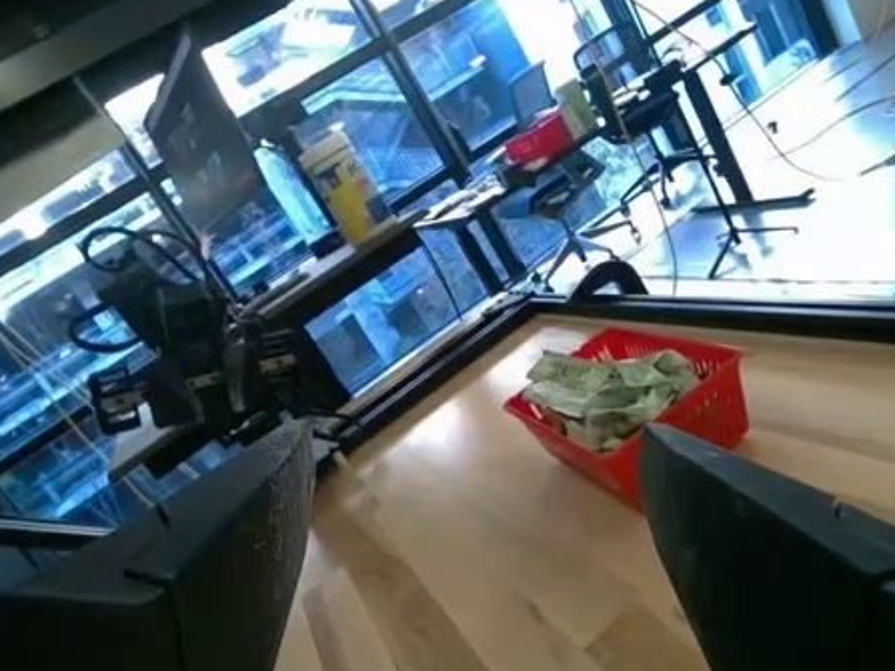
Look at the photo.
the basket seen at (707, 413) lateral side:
Right
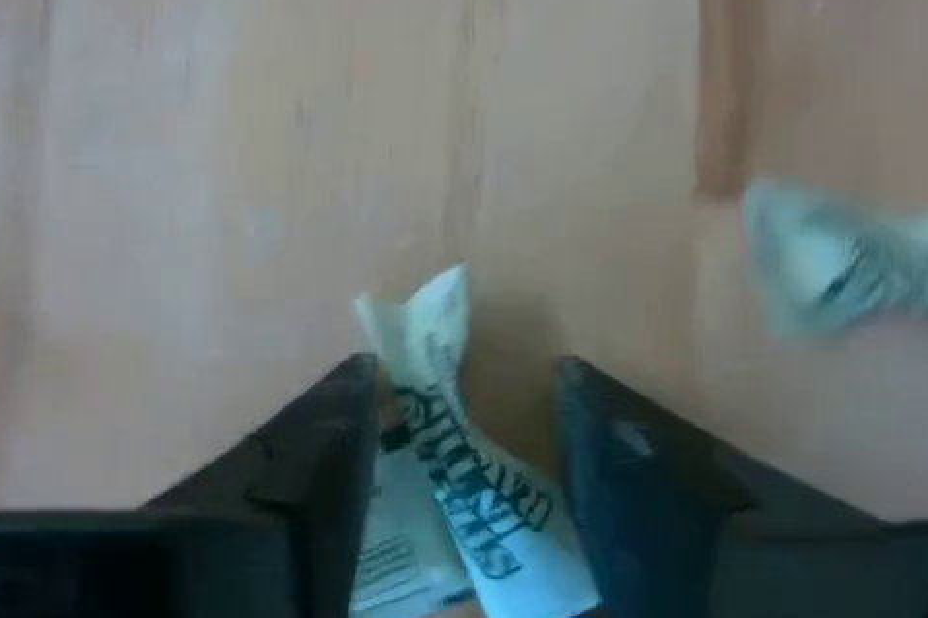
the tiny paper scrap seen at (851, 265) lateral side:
Right
